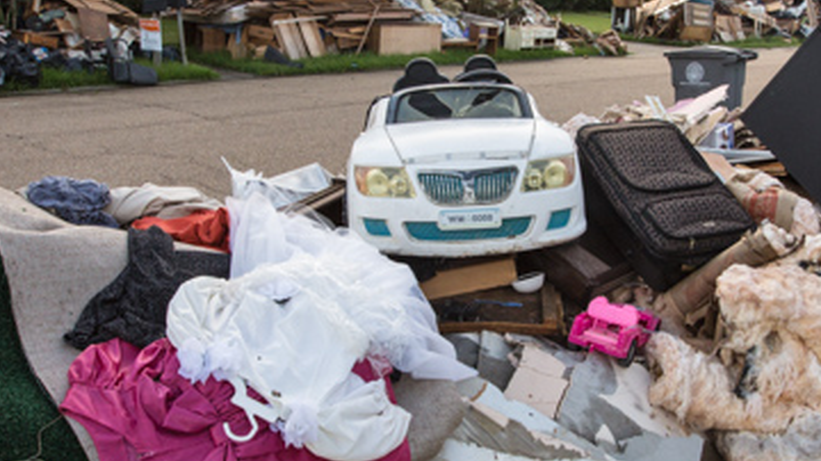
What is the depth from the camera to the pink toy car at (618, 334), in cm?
375.8
